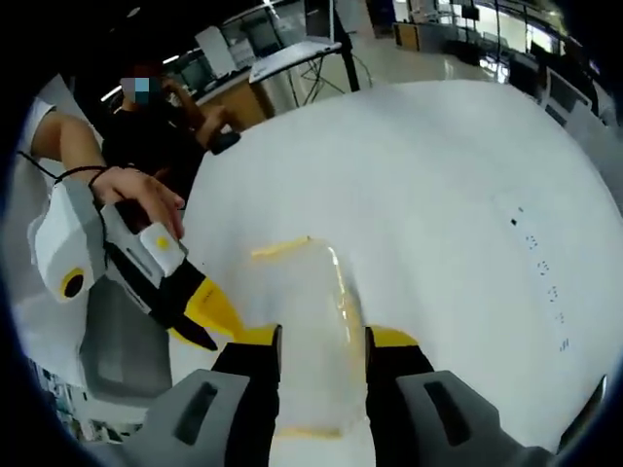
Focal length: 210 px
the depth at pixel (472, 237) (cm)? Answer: around 21.0 centimeters
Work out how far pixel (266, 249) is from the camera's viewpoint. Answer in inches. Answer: around 11.3 inches
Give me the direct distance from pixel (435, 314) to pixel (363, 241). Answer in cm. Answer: around 12.4 centimeters
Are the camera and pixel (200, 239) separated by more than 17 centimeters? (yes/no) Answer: yes
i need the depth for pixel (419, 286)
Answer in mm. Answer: around 207 millimeters
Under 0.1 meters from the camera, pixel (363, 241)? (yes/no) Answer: no
